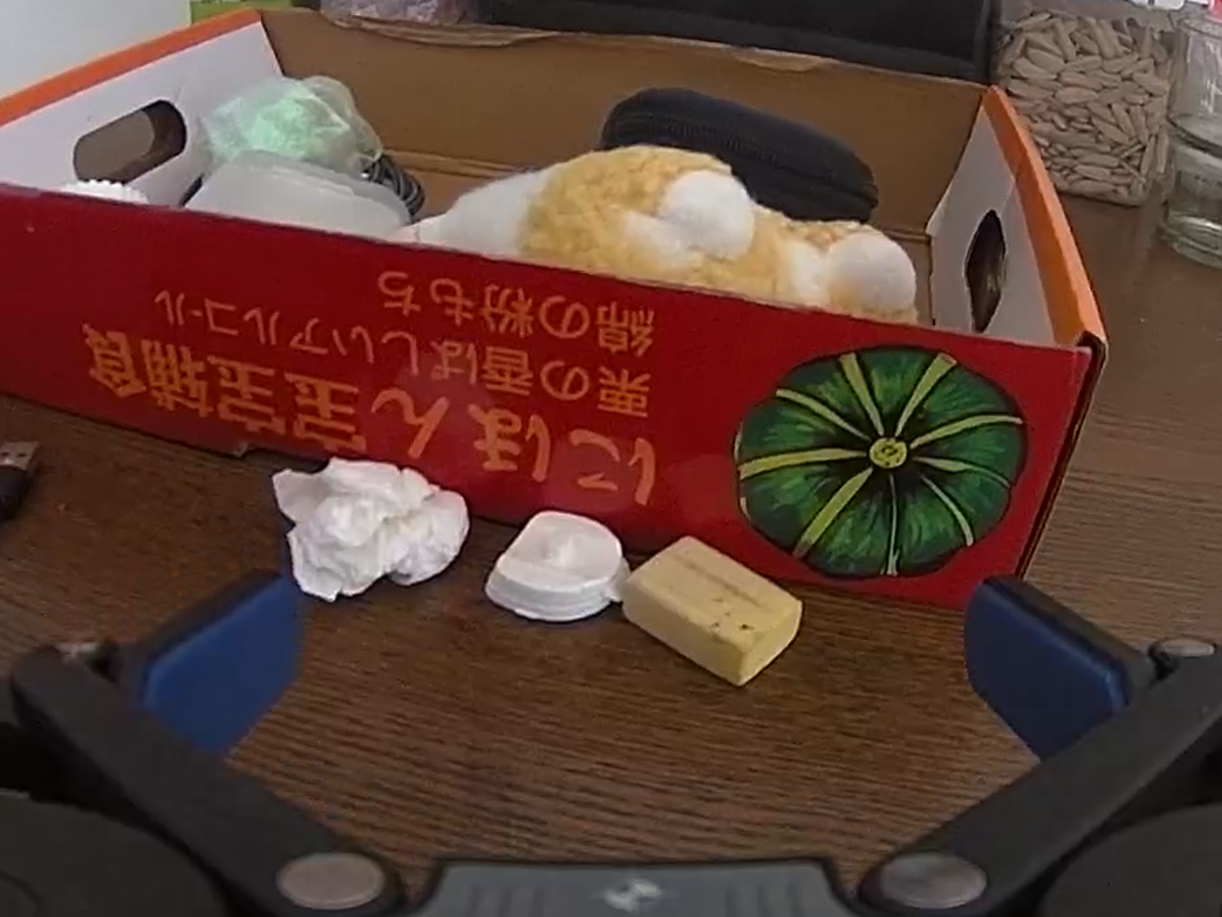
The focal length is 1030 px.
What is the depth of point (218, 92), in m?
0.387
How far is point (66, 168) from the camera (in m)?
0.304
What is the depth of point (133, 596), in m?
0.197
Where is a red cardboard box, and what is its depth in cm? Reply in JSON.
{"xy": [430, 365], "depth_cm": 21.0}
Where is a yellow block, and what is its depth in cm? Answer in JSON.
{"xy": [714, 608], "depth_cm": 19.4}
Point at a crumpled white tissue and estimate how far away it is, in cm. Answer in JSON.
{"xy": [375, 523], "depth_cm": 20.0}
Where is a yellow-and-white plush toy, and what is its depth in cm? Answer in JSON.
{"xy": [691, 214], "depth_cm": 20.3}
